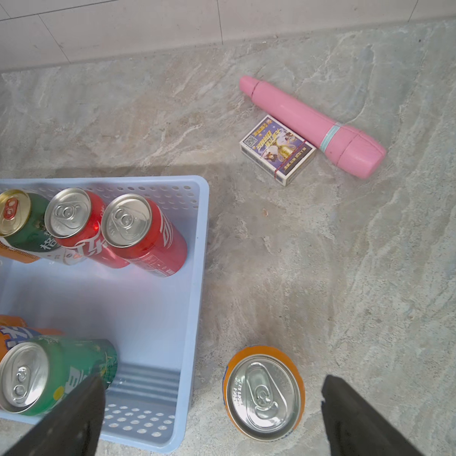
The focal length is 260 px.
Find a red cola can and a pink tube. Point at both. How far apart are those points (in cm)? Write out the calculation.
Red cola can: at (72, 217), depth: about 27.2 cm
Pink tube: at (351, 149), depth: about 31.3 cm
Offset in the image plane: about 32.9 cm
Depth offset = 31.3 - 27.2 = 4.1 cm
Distance = sqrt(offset in the image plane^2 + depth offset^2) = sqrt(32.9^2 + 4.1^2) = 33.2 cm
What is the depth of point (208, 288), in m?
0.336
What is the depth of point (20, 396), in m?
0.226
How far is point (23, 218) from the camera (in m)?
0.283
